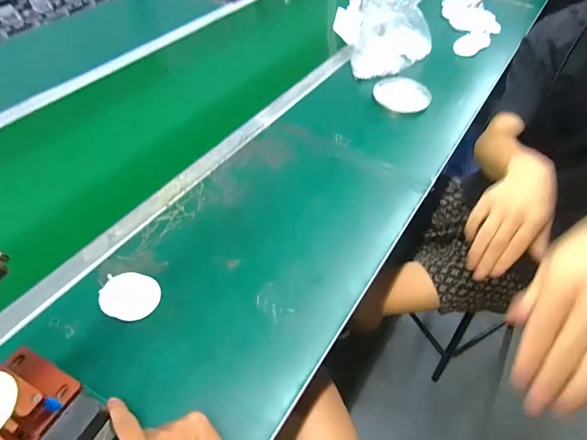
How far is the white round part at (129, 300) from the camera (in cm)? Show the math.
Endpoints: (97, 298), (161, 298)
Real size ≈ 8.7 cm
Size in the image = 161 - 97 = 64 px
Focal length ≈ 360 px
Depth = focal length × real size / size in the image = 360 × 8.7 / 64 = 48.9 cm
